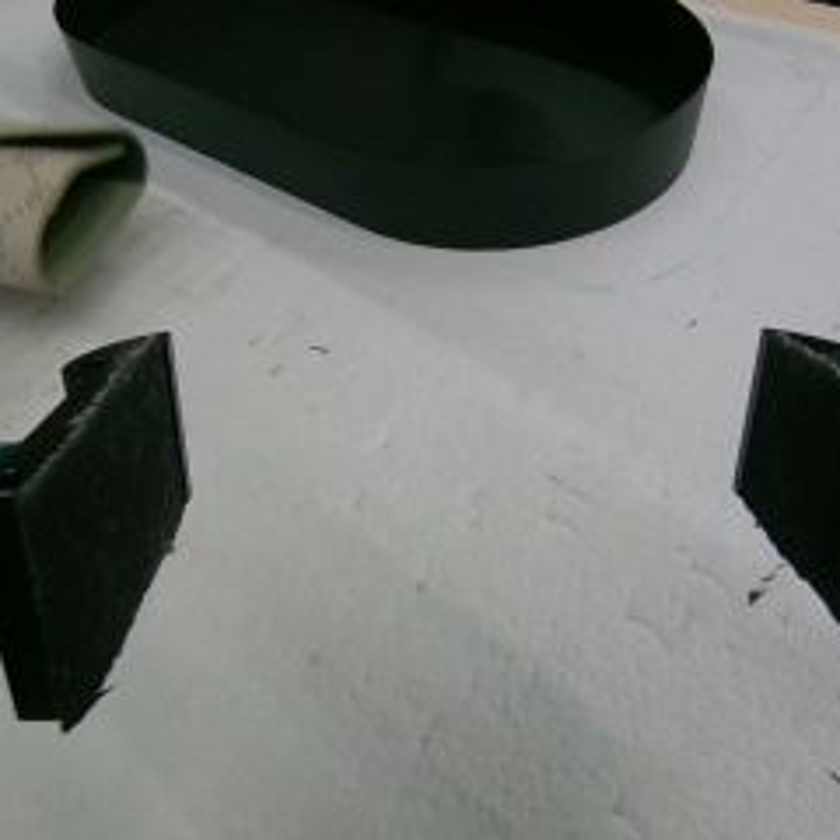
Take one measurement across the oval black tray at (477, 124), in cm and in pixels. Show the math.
Real size ≈ 20.9 cm
Edges: (145, 124), (694, 124)
Apparent size = 694 - 145 = 549 px
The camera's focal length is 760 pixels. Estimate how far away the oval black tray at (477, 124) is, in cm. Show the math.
Distance = focal length * real size / apparent size = 760 * 20.9 / 549 = 28.9 cm
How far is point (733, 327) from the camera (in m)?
0.213
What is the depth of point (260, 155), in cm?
26.8
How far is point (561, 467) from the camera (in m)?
0.186
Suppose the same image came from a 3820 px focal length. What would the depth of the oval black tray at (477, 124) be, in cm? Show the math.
Distance = focal length * real size / apparent size = 3820 * 20.9 / 549 = 145.4 cm
